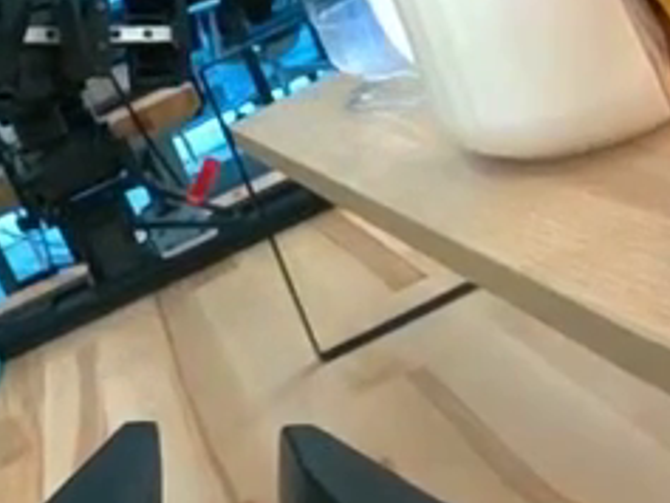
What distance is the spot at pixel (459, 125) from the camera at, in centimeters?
That's 27.4cm.
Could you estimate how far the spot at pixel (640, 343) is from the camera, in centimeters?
17.7cm or so.
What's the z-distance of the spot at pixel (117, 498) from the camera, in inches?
3.1in from the camera.
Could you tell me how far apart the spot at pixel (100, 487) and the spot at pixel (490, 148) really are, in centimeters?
20.6cm or so.
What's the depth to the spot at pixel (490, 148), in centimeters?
27.1cm, roughly.
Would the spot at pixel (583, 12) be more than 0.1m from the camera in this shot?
Yes.
